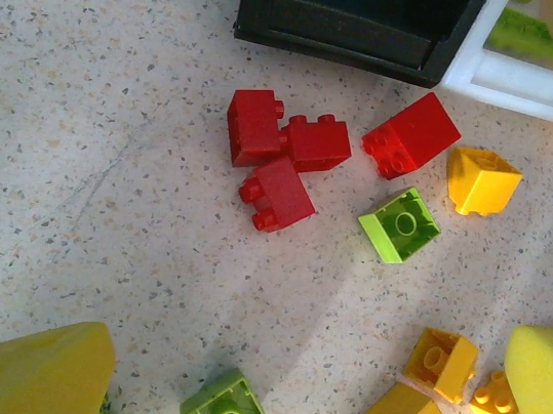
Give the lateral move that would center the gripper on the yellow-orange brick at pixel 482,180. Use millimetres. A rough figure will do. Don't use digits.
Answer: One hundred two millimetres to the right.
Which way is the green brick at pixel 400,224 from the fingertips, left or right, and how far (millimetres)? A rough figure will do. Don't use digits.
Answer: Fifty-two millimetres to the right.
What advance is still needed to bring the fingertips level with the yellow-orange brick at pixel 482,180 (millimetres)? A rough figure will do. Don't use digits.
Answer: One hundred forty-nine millimetres.
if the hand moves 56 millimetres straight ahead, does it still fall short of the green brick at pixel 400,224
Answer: Yes.
